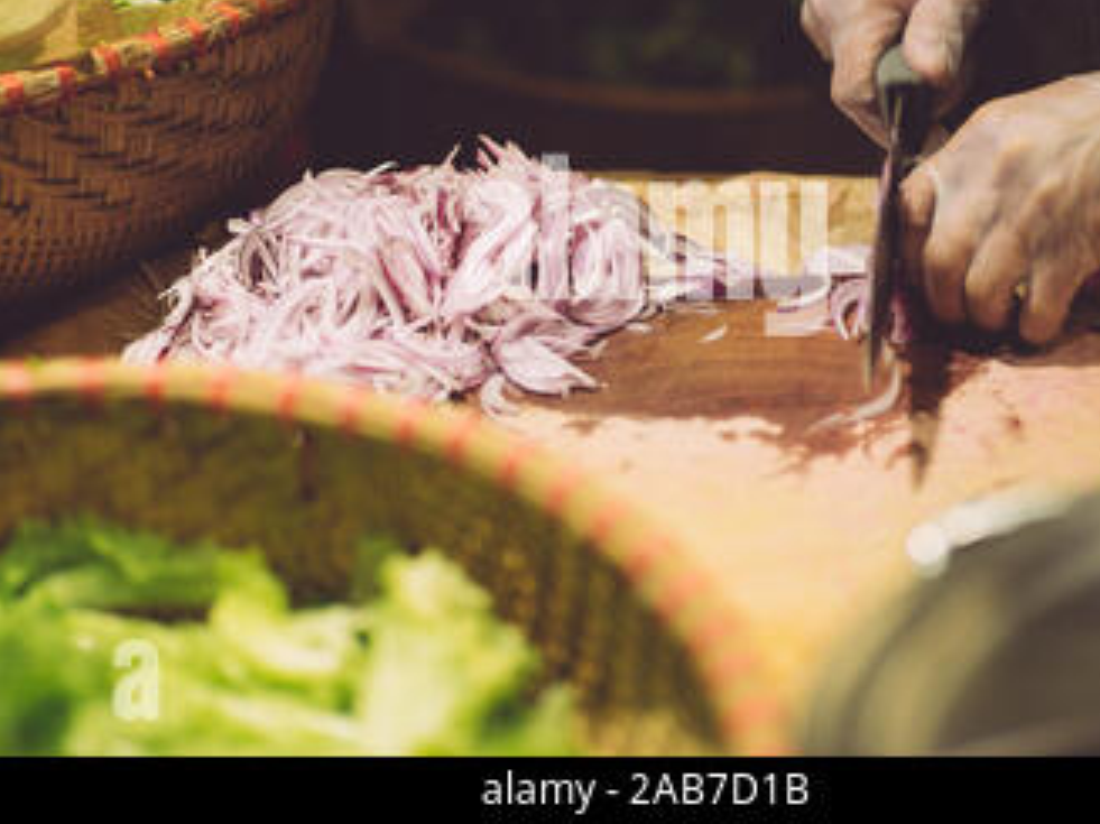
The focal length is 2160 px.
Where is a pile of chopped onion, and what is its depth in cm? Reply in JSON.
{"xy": [435, 280], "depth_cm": 106.5}
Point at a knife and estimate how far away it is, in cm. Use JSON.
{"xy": [903, 156], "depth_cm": 103.7}
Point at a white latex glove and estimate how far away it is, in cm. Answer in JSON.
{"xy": [1061, 190], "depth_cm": 104.7}
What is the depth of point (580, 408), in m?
1.023
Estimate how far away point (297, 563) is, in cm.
81.4
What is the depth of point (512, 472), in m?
0.767
